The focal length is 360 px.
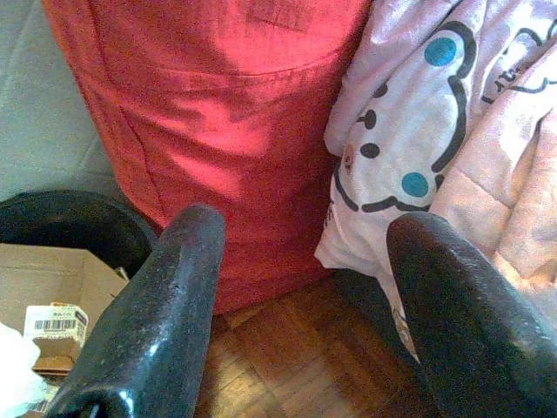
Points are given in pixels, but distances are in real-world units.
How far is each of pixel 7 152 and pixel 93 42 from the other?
24.2cm

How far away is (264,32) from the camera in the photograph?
0.911 ft

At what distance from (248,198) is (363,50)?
0.704 ft

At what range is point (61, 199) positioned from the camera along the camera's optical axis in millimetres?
459

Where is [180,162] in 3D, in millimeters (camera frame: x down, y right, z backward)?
(-49, -104, -361)

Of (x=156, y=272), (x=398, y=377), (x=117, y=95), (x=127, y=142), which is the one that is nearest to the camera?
(x=156, y=272)

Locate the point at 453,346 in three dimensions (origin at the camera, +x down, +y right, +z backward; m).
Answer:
(0.026, 0.033, -0.068)

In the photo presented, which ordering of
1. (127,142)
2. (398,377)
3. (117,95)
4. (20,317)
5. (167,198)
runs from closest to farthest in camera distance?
(117,95) < (127,142) < (167,198) < (20,317) < (398,377)

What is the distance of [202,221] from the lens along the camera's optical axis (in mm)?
90

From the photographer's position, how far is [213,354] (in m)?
0.623

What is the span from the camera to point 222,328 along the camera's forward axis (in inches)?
25.54

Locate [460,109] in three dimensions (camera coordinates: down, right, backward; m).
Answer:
(-0.095, 0.168, -0.330)

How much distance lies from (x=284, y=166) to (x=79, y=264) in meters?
0.322

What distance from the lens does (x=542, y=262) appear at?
27.0 cm

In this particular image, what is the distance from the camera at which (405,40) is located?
0.346 m

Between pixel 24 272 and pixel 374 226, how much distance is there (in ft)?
1.525

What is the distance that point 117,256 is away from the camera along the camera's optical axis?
1.588 ft

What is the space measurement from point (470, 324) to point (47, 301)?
57.5cm

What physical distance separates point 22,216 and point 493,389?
1.786 feet

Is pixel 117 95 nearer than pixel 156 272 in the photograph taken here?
No

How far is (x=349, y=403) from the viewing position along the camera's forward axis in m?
0.584

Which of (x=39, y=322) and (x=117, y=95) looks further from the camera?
(x=39, y=322)
